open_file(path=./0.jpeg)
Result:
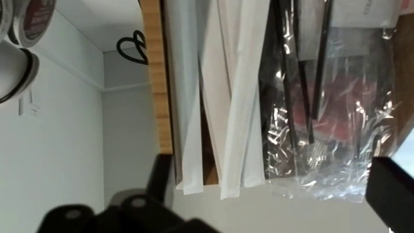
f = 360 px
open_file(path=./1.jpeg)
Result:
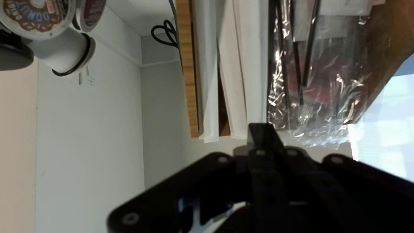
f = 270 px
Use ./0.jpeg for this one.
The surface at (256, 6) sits 19 centimeters from the camera.
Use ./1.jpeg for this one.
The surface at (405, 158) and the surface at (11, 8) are 97 centimeters apart.
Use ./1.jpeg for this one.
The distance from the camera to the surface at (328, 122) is 25 centimeters.
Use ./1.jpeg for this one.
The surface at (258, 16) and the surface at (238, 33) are 2 centimeters apart.
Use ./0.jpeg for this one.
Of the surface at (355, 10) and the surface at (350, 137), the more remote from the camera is the surface at (350, 137).
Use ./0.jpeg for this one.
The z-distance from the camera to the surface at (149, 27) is 16 centimeters.
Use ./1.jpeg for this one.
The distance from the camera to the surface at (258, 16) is 19 centimeters.
